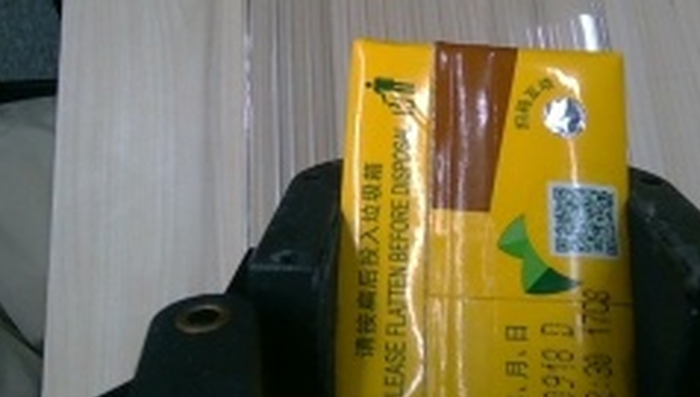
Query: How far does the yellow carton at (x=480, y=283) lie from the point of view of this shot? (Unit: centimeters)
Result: 7.2cm
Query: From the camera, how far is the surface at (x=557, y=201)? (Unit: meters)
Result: 0.074m
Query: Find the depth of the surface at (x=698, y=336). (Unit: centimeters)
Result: 5.9cm
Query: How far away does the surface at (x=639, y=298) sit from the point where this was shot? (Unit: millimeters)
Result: 69mm
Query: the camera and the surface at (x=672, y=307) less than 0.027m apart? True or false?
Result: False
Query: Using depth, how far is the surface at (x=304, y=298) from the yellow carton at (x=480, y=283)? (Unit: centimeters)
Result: 2.1cm
